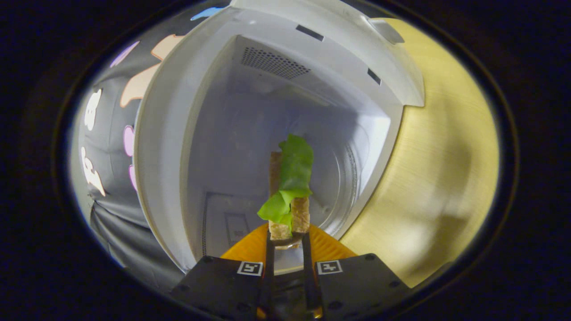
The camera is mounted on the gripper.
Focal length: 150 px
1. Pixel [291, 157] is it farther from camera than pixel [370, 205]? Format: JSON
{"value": false}
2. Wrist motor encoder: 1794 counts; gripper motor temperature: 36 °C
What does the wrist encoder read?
1794 counts
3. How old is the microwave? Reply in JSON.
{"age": null, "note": "can't tell from the photo"}
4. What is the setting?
The gripper is reaching into the open cavity of a light-coloured appliance, with a pale wood-like surface to the right.
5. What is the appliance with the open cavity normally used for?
Heating food
